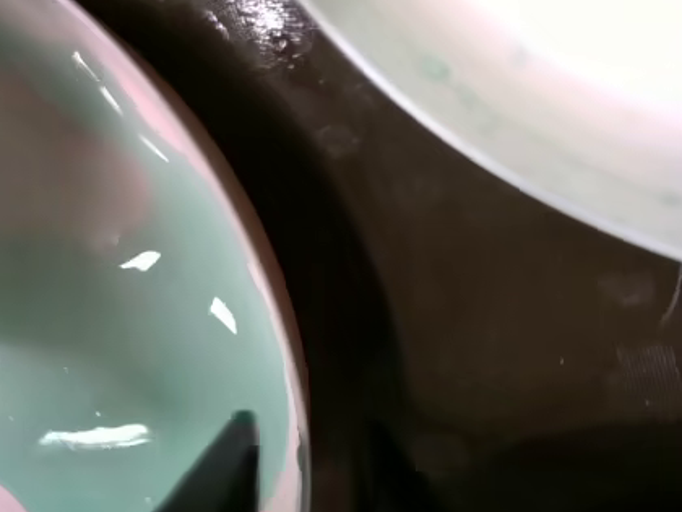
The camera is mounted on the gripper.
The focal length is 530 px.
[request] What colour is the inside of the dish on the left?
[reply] It is pale green.
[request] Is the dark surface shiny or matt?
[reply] It is shiny, with light reflecting off it.
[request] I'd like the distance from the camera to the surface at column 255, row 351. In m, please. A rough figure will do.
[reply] ~0.10 meters.
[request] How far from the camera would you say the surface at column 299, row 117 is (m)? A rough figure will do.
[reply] ~0.09 meters.
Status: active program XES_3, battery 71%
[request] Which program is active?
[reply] The active program is XES_3.
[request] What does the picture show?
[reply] A close view of a glossy green dish with a pinkish rim on a dark brown shiny surface, with part of a pale round object at the upper right and blurry dark gripper tips at the bottom.
